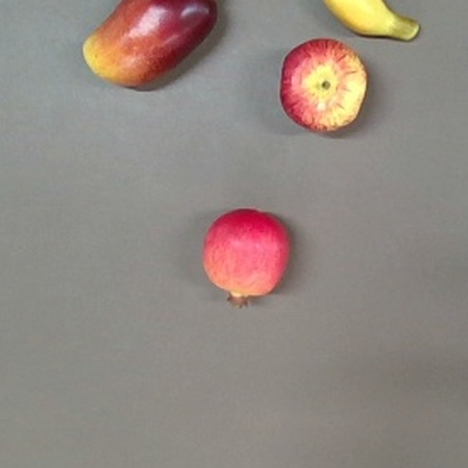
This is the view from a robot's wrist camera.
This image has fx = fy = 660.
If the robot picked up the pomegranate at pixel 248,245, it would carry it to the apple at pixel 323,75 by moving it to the right in the frame.
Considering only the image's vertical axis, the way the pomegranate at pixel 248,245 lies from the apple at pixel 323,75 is down.
